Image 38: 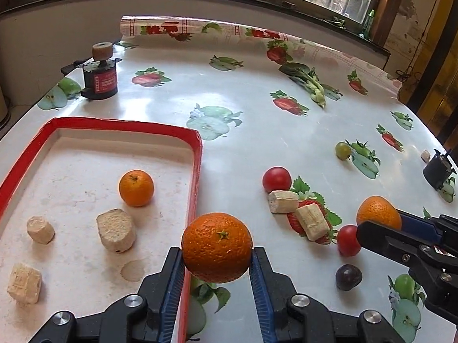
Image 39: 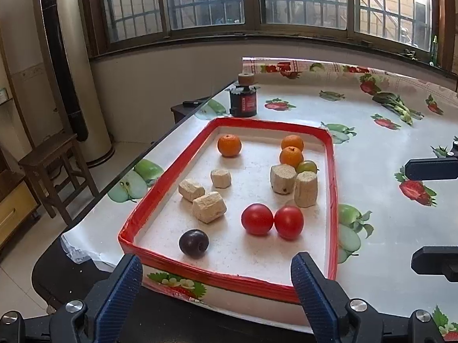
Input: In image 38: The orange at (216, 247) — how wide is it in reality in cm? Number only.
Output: 3.4
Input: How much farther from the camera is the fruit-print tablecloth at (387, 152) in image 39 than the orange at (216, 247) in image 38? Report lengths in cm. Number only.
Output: 25.3
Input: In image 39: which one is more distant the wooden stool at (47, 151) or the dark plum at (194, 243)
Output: wooden stool
